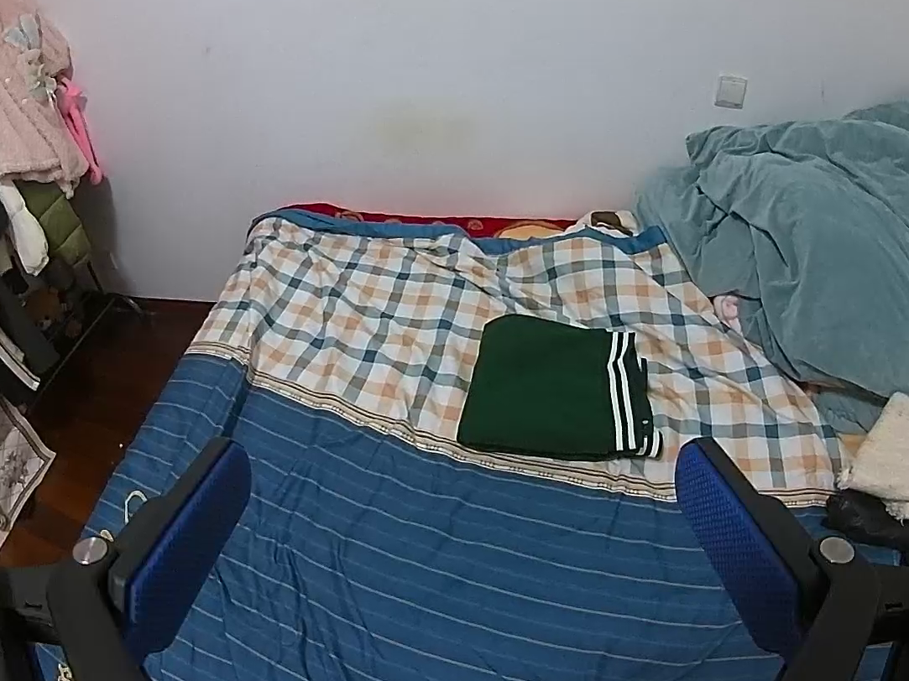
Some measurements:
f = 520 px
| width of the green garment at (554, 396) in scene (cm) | 33.2 |
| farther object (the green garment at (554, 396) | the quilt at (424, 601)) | green garment |
